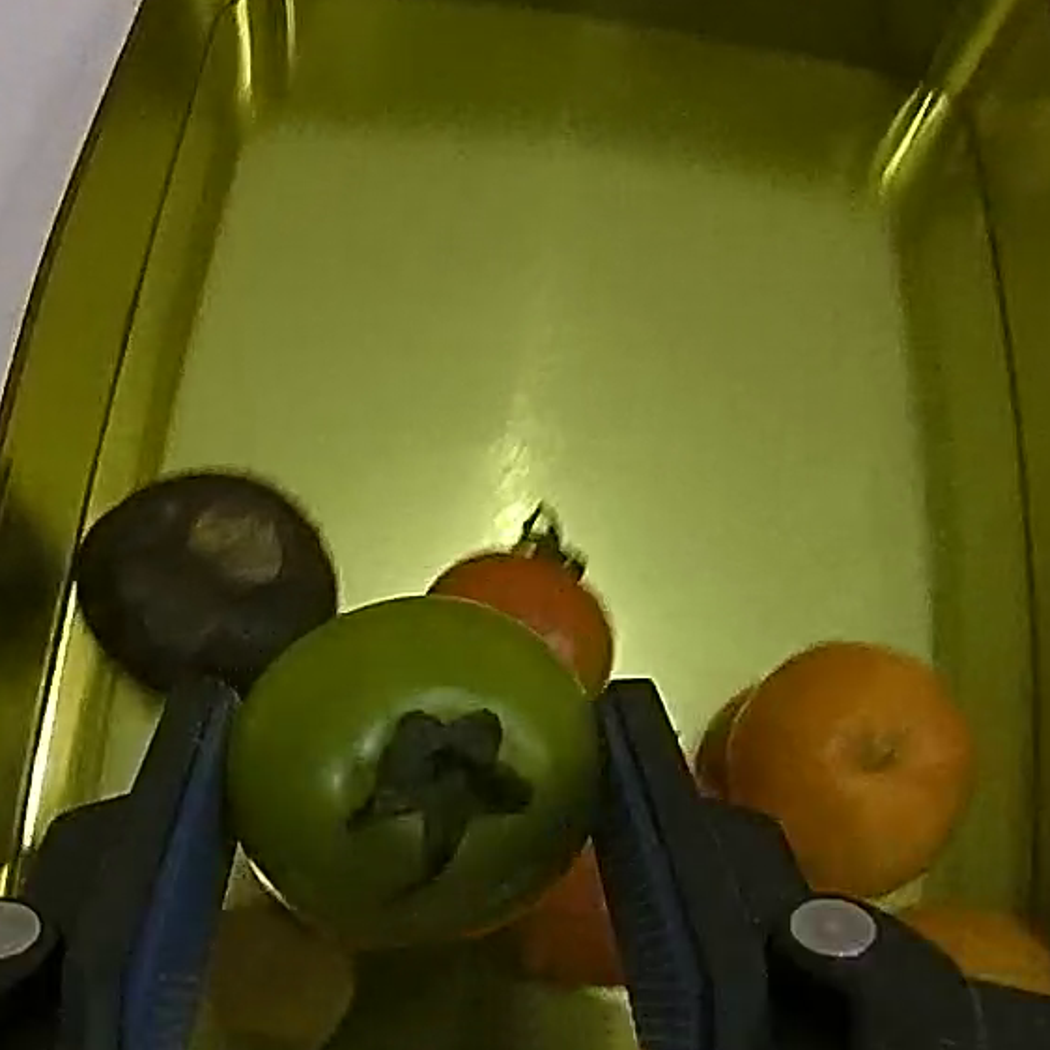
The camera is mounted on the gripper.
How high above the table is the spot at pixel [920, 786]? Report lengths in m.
Relative to the table, the height of the spot at pixel [920, 786] is 0.031 metres.
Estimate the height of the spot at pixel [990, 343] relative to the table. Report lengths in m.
Measured up from the table, the spot at pixel [990, 343] is at 0.000 metres.
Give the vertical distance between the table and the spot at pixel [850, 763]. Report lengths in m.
The spot at pixel [850, 763] is 0.031 metres above the table.
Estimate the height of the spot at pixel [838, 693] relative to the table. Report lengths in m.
Relative to the table, the height of the spot at pixel [838, 693] is 0.029 metres.
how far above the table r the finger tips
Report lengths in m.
The tool tip's height over the table is 0.053 metres.
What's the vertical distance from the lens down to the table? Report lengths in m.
The camera is 0.186 metres above the table.
